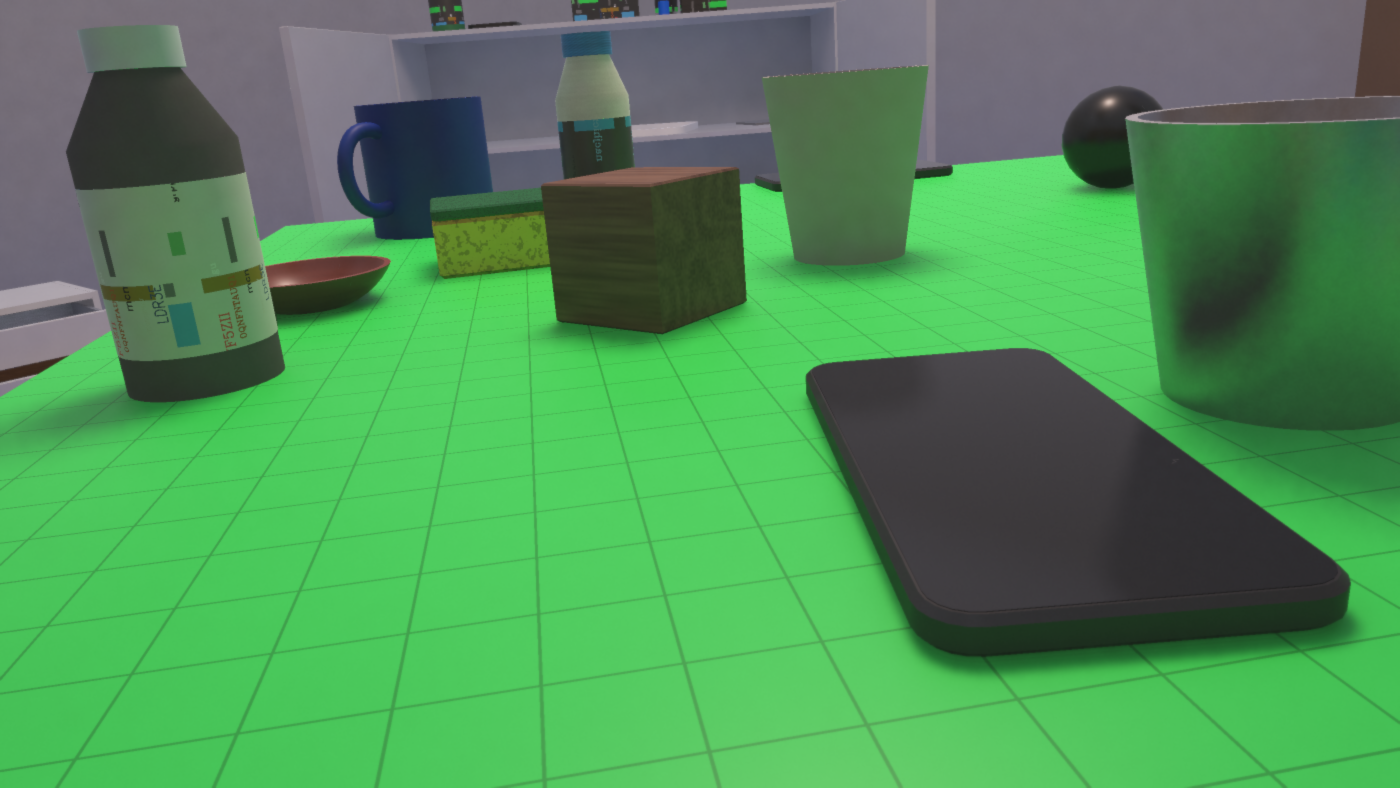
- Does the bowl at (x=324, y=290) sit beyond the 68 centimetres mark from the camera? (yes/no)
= No
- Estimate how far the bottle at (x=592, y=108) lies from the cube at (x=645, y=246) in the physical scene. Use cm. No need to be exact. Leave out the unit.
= 25
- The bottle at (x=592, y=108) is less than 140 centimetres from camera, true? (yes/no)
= Yes
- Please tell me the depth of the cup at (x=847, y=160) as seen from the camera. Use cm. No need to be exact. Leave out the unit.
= 47
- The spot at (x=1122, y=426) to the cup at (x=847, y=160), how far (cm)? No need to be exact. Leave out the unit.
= 26
